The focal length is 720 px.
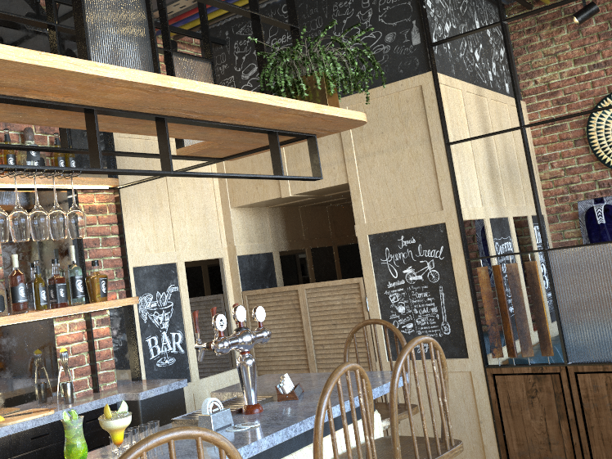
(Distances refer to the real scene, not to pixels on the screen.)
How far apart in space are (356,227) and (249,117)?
180 centimetres

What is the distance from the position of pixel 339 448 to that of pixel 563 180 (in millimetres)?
3419

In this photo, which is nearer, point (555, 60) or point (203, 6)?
point (203, 6)

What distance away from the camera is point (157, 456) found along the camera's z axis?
2302 millimetres

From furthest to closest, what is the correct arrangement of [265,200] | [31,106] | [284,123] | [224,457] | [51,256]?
[265,200]
[51,256]
[284,123]
[31,106]
[224,457]

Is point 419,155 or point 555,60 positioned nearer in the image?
point 419,155

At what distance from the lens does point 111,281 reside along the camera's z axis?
13.7 ft

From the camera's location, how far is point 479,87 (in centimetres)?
489

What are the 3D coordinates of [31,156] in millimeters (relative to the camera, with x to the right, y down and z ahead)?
(-1451, -383, 3670)

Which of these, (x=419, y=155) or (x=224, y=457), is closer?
(x=224, y=457)

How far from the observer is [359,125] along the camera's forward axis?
11.4 feet

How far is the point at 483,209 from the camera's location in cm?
458

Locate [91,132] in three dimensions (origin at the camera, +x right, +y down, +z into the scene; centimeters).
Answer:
(-72, -32, 234)

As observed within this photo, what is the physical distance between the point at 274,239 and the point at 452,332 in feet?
5.56

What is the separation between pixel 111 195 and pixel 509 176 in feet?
8.88

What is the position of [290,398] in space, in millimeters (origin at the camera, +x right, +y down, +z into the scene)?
(-68, 689, 3011)

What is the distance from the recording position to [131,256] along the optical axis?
170 inches

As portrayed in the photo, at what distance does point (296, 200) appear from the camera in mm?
5300

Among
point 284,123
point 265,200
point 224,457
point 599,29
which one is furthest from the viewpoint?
point 599,29

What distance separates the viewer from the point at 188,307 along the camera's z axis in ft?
15.4

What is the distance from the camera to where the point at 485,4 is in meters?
5.40

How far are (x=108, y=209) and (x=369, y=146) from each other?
1.64m

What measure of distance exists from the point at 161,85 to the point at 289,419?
1274 millimetres
